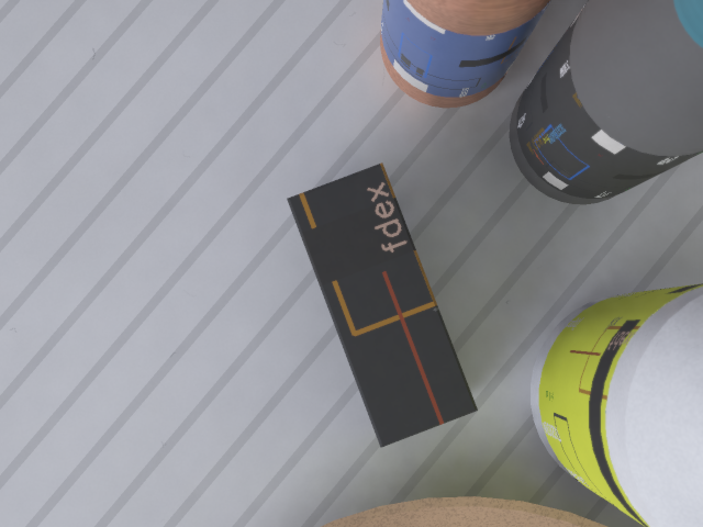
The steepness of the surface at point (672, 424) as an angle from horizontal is 57°.
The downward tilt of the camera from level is 86°.
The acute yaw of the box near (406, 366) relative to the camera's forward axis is 20°.
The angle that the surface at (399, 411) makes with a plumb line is 90°.
